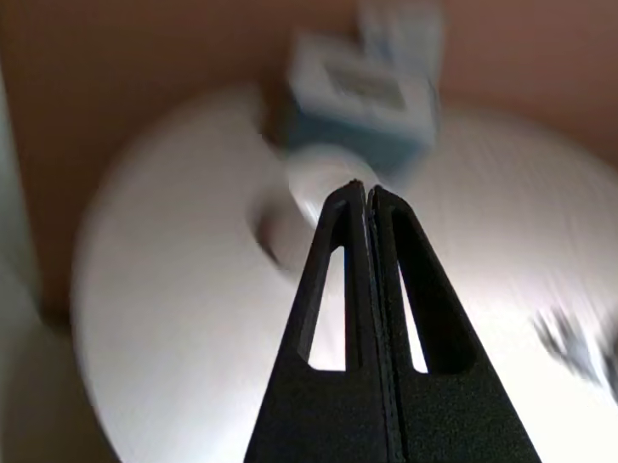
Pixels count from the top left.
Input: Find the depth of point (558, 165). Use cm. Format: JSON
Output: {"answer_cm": 81.0}
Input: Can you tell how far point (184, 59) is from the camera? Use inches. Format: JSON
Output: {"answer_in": 28.2}
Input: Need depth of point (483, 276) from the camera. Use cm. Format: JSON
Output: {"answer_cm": 64.4}
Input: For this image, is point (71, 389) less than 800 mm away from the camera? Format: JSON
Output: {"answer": false}
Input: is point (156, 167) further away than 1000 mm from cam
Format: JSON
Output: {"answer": false}
